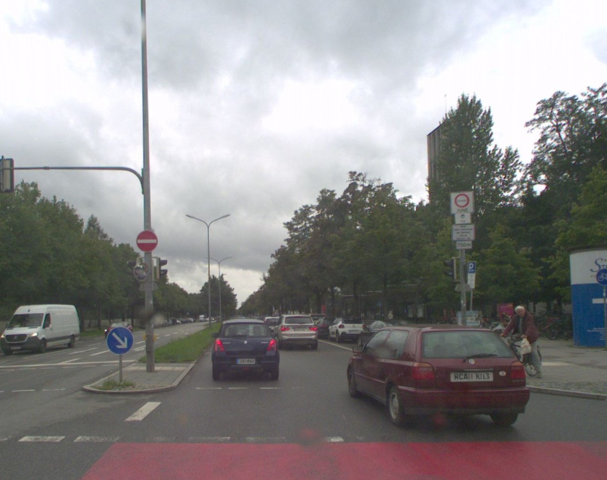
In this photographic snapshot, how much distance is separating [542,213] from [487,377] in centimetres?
3959

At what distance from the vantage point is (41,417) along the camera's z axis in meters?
6.37

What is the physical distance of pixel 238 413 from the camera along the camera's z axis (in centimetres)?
711

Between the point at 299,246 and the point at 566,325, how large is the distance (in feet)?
89.5

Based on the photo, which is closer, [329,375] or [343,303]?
[329,375]

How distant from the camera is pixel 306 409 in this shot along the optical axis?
295 inches

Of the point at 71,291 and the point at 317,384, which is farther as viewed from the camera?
the point at 71,291

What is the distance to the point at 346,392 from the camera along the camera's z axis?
9.35 meters

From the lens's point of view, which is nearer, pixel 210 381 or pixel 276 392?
pixel 276 392

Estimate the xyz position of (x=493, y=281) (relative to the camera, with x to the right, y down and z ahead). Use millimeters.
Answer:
(10621, 2521, 28684)

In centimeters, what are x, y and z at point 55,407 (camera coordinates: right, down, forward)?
(-419, 276, 714)

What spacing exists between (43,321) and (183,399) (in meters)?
19.1

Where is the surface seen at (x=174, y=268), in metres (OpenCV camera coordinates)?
(-3.56, 0.75, 12.52)

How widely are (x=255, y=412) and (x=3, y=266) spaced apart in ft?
91.9

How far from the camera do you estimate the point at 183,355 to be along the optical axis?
1516 centimetres

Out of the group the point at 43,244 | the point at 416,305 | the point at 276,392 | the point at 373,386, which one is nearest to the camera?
the point at 373,386

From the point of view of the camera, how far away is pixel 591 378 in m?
11.9

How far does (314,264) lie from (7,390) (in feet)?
89.1

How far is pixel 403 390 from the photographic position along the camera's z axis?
6306 mm

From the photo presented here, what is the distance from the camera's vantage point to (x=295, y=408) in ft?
24.8

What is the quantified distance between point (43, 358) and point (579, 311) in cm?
2146

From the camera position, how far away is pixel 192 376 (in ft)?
38.8

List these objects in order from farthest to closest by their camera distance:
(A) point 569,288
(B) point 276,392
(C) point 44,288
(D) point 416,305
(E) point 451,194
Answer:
(D) point 416,305
(C) point 44,288
(A) point 569,288
(E) point 451,194
(B) point 276,392
